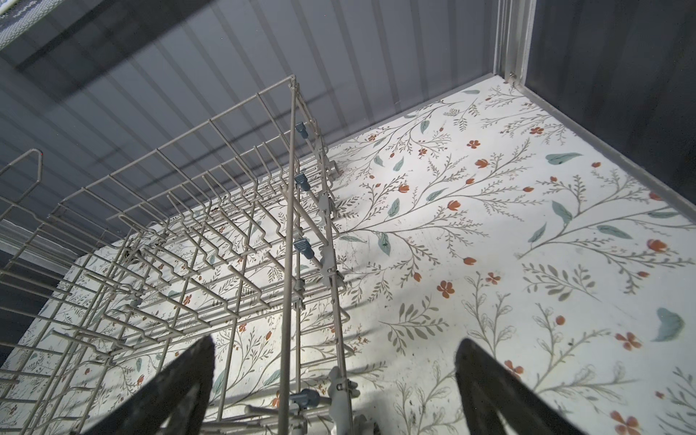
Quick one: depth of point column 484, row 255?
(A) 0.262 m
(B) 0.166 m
A
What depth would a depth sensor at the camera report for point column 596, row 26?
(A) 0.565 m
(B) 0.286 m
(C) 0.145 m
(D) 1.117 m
B
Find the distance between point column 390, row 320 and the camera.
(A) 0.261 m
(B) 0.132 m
A
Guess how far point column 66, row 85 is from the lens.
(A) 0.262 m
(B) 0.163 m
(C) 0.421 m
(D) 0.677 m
C
